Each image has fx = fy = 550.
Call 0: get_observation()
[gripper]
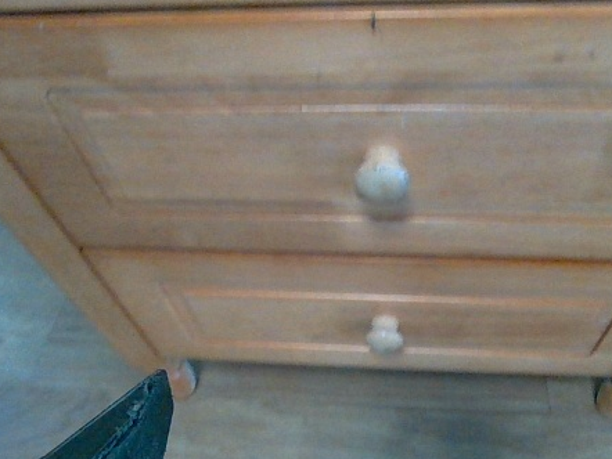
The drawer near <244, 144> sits 25.3 centimeters from the camera.
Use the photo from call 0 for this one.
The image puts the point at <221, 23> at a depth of 21.0 centimeters.
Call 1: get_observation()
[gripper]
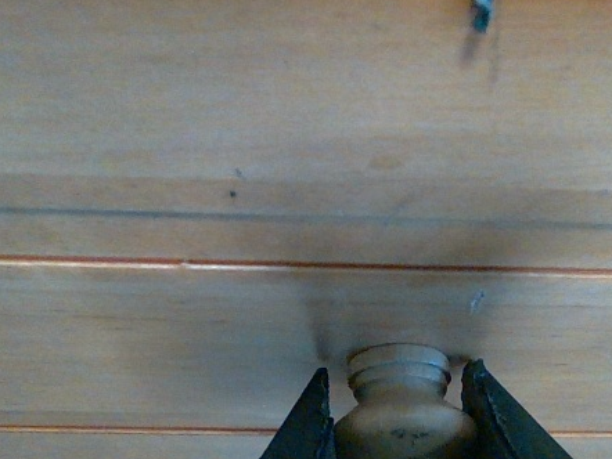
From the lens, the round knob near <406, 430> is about 8.0 centimeters away.
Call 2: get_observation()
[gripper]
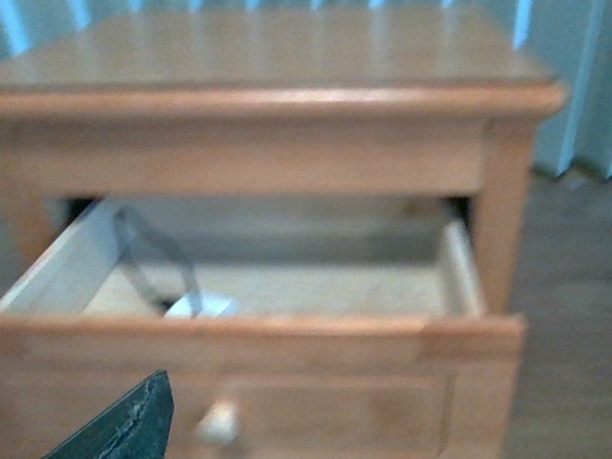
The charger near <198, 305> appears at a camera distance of 48.7 centimeters.
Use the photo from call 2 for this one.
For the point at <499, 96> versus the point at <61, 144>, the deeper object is the point at <61, 144>.
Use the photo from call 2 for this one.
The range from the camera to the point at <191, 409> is 35.8 centimeters.
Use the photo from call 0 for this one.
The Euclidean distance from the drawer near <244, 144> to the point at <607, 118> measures 15.3 centimeters.
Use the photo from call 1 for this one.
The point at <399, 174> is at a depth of 6.1 centimeters.
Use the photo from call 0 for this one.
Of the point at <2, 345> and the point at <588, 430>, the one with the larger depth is the point at <2, 345>.
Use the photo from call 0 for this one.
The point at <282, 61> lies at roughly 21.8 centimeters from the camera.
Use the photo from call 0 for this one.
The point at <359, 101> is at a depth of 22.7 centimeters.
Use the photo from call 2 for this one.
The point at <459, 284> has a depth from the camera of 42.0 centimeters.
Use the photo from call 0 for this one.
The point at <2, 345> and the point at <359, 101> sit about 55.7 centimeters from each other.
